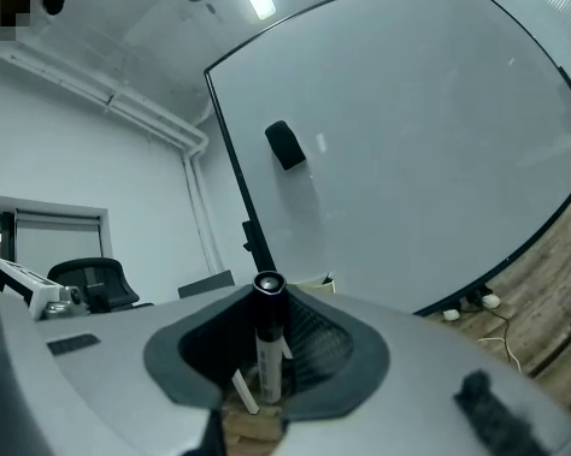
* **distance camera to the point at (269, 348) (inches):** 4.5
* **farther item, the whiteboard marker located at (268, 353) vs the point at (251, 246):** point at (251, 246)
* **distant one of the point at (189, 136), the point at (157, 229):** point at (189, 136)
